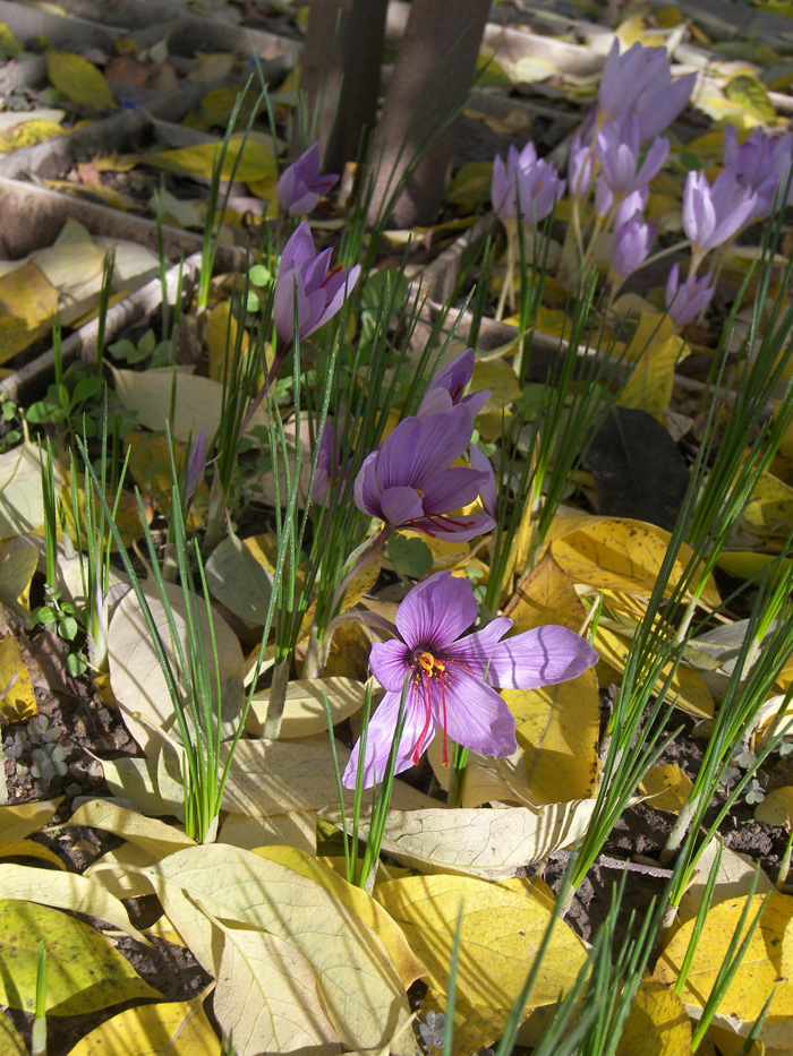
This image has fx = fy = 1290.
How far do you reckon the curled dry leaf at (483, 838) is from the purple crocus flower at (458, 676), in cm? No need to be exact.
5 centimetres
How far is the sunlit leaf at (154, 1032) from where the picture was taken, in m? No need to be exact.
0.36 metres
